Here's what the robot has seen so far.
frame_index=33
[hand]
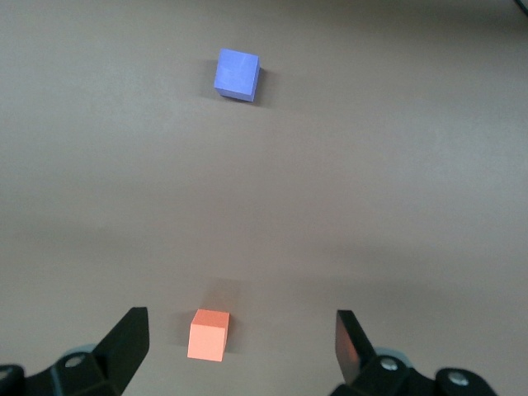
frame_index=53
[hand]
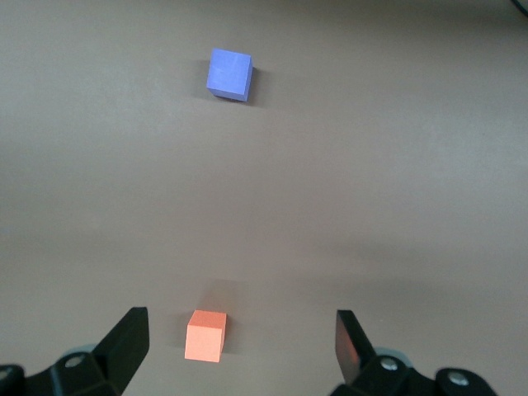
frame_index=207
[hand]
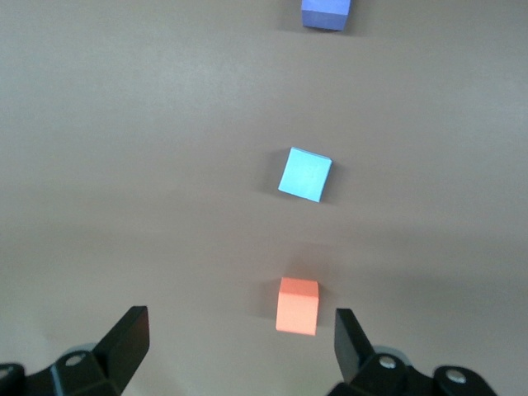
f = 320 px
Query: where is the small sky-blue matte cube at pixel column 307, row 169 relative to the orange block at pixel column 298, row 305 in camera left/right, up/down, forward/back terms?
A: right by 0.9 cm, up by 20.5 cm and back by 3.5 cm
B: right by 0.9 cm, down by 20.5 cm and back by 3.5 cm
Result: A
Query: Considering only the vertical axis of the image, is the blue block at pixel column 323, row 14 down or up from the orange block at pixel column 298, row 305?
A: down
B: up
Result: B
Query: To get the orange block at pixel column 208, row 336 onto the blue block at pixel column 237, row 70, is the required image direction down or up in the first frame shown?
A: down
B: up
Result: B
